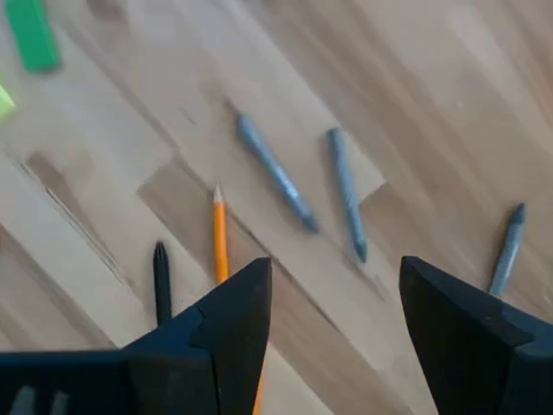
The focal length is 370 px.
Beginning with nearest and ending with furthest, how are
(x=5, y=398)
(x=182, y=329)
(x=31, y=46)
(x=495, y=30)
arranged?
(x=5, y=398) < (x=182, y=329) < (x=495, y=30) < (x=31, y=46)

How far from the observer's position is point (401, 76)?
0.737 feet

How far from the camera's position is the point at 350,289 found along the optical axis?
0.249m

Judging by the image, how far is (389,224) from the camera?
0.239m

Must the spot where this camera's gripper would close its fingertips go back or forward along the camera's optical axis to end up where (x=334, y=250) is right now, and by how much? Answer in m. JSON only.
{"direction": "forward", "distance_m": 0.138}

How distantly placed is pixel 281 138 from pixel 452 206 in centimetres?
11.8

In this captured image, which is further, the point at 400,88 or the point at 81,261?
the point at 81,261

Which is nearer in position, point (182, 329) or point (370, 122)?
point (182, 329)

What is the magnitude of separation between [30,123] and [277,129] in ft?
0.530

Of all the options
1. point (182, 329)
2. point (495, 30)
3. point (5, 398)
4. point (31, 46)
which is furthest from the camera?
point (31, 46)

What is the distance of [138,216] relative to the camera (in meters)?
0.257

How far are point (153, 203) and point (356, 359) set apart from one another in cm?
17.5

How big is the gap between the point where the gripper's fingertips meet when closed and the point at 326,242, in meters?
0.139

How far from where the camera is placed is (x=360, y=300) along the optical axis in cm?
24.9

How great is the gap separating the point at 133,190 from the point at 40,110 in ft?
0.255

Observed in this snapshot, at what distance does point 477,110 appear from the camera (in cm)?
22.2

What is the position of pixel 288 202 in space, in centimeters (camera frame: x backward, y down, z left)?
(-24.3, -0.3, -0.8)

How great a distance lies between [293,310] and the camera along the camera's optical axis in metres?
0.256

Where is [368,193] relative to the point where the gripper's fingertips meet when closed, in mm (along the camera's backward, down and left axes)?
(-130, -28, -40)

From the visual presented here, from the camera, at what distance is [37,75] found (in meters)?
0.249

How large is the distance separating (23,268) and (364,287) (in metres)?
0.237

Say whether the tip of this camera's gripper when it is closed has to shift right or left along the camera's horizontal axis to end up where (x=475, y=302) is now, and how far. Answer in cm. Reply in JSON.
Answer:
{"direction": "right", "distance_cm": 2.1}

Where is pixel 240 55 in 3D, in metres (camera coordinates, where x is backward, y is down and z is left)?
(-0.234, -0.094, 0.022)

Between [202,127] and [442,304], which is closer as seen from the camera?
[442,304]

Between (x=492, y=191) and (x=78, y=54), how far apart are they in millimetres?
277

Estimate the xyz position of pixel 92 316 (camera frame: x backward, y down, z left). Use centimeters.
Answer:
(-27.2, 7.7, 12.9)

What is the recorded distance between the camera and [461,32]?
0.217m
